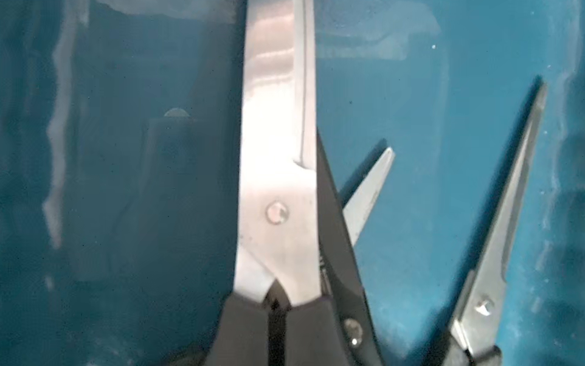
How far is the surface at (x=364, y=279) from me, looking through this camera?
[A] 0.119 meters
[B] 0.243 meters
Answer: A
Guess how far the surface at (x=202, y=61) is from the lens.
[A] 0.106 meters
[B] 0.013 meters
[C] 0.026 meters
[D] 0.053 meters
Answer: A
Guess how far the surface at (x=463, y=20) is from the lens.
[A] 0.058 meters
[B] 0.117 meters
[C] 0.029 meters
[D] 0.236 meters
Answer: B
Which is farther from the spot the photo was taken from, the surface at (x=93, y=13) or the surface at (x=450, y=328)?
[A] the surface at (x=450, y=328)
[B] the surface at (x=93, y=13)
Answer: A
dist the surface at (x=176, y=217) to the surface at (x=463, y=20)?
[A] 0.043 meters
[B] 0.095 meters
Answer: B
